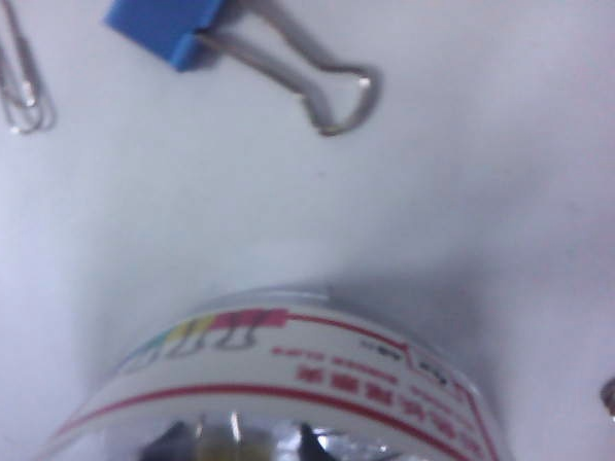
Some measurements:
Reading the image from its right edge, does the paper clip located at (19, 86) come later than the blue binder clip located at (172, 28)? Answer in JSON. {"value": "yes"}
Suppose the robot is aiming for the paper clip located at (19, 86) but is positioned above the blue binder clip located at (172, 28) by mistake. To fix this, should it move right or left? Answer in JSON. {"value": "left"}
